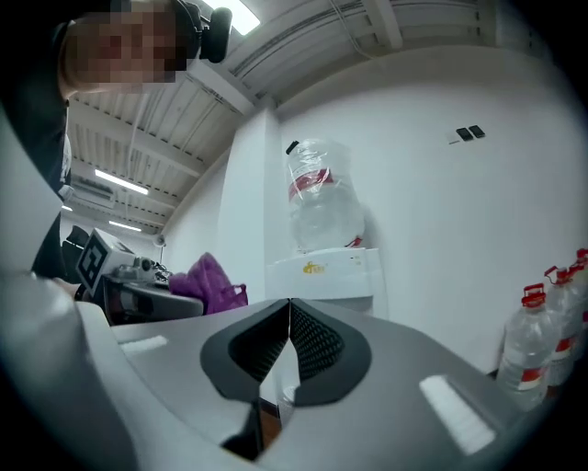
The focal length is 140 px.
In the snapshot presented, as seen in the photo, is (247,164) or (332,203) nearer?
(332,203)

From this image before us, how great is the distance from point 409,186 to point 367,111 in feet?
2.359

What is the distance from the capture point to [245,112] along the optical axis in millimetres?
1395

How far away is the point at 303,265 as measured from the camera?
32.7cm

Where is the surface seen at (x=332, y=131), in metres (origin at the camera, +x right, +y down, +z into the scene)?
(0.318, -0.780, 0.921)

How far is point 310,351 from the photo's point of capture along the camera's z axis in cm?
7.2

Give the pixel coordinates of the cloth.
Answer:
[207,280]

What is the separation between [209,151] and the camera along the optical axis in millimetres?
2202

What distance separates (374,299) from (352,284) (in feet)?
0.174

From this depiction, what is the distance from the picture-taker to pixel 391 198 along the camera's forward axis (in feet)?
1.956

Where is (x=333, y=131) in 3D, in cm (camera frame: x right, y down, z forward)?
(33.0, -77.3, 91.0)

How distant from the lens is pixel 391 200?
59.4cm

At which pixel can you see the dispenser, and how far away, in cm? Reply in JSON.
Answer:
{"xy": [321, 272], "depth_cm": 29.9}

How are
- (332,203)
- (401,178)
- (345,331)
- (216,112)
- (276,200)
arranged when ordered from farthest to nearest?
1. (216,112)
2. (276,200)
3. (401,178)
4. (332,203)
5. (345,331)

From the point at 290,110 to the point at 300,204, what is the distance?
157.8cm

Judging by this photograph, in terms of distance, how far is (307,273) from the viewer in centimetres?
31.6

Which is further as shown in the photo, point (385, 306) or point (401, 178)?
point (401, 178)

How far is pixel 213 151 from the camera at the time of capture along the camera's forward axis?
2226 millimetres

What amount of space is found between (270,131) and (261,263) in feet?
3.861
